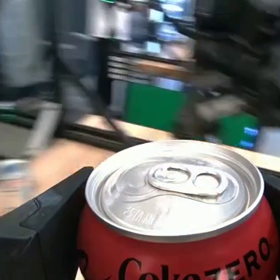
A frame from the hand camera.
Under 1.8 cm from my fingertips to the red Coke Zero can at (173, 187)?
No.
